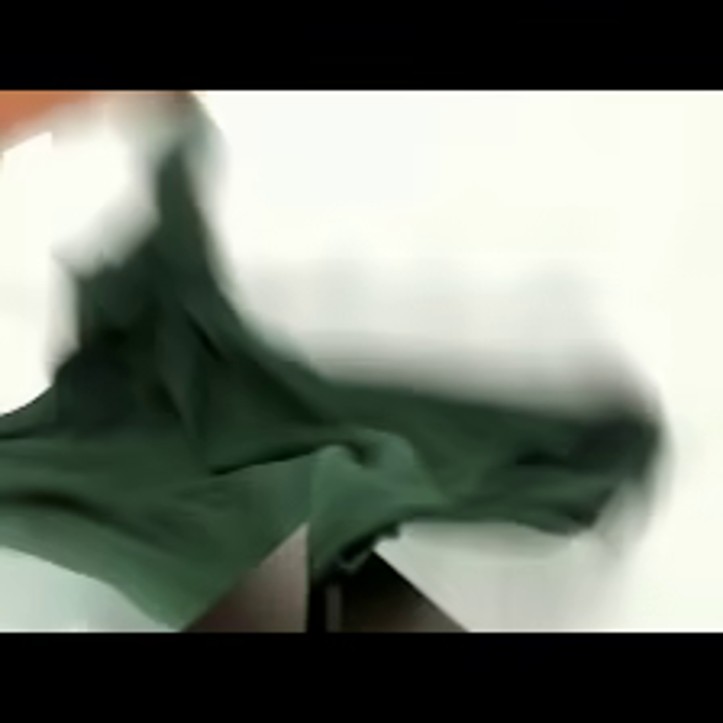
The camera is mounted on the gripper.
Please report the distance between the lens and the point at (560, 295). Answer in m. Reply in plain English.
Answer: From the lens, the point at (560, 295) is about 0.401 m away.
Is the point at (669, 250) or the point at (337, 317) the nearer one? Reply in plain English.
Answer: For the point at (669, 250) versus the point at (337, 317), closer to the camera is the point at (669, 250).
Is the point at (547, 185) less than 0.2 m away from where the picture was taken?
Answer: Nope.
